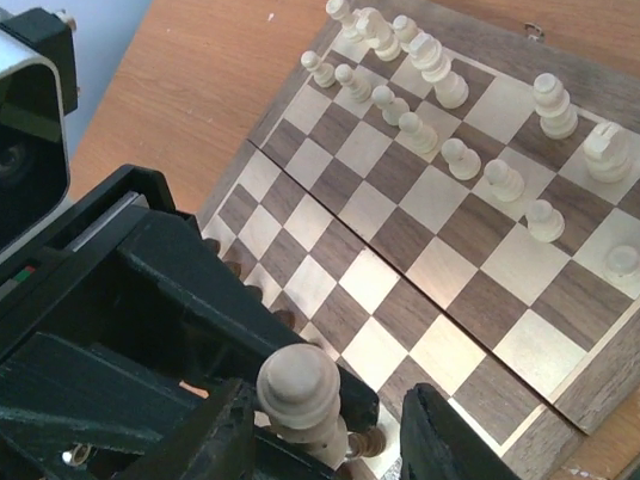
Query: From where this photo was taken, how far away is the spot at (443, 91)?
Result: 0.255 m
Query: Depth reading at the spot at (67, 354)?
Result: 0.104 m
Query: Does the camera see the spot at (22, 463) from a shorter distance than the spot at (456, 400)?
Result: yes
Query: If I'm looking through this camera, how far away is the spot at (92, 109)?
Result: 0.619 m
Query: Give the depth of the spot at (508, 166) relative to the camera.
Result: 0.218 m
Query: The spot at (469, 399) is how far from the camera?
Result: 0.224 m
